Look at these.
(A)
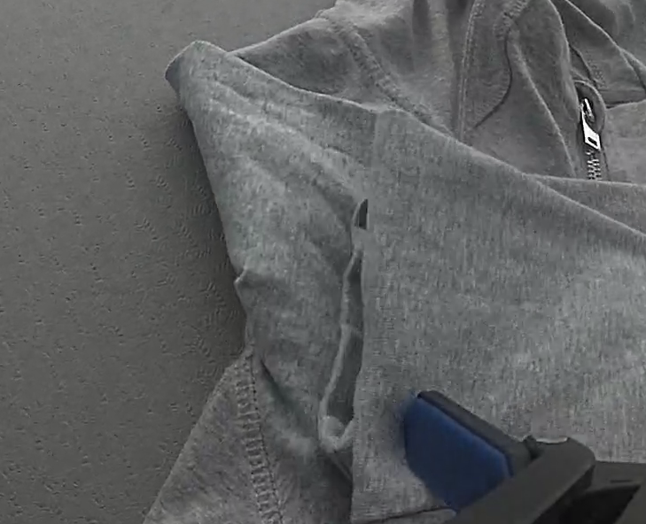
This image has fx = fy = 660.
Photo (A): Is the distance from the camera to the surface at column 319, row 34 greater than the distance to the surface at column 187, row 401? yes
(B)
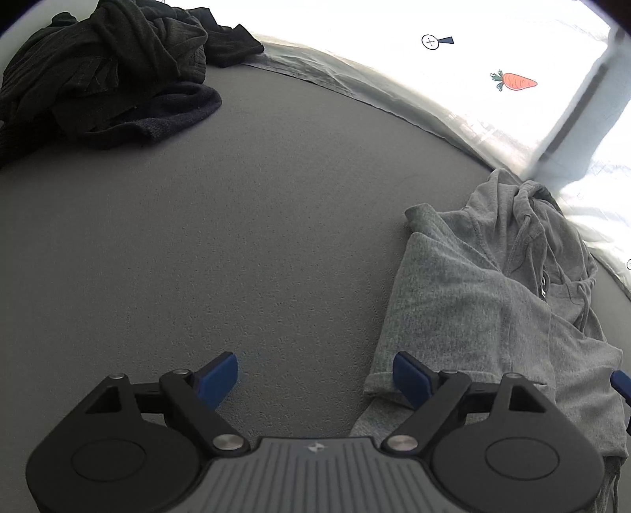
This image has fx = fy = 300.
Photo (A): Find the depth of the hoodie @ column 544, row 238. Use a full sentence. The hoodie @ column 544, row 238 lies at roughly 18.8 centimeters from the camera.
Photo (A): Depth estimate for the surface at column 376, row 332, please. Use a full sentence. The estimated depth of the surface at column 376, row 332 from the camera is 16.8 centimeters.
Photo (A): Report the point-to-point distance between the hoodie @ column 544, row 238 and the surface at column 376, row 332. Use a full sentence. The surface at column 376, row 332 lies at a distance from the hoodie @ column 544, row 238 of about 6.1 centimeters.
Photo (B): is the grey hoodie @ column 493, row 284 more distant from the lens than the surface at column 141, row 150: no
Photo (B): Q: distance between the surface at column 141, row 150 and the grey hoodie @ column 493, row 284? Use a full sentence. Measured in 3D, the distance from the surface at column 141, row 150 to the grey hoodie @ column 493, row 284 is 34.9 centimeters.
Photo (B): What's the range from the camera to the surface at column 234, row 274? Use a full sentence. The surface at column 234, row 274 sits 19.8 centimeters from the camera.
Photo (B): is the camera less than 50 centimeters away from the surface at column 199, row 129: yes
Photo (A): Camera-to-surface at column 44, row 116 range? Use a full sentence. Seen from the camera, the surface at column 44, row 116 lies at a depth of 23.7 centimeters.
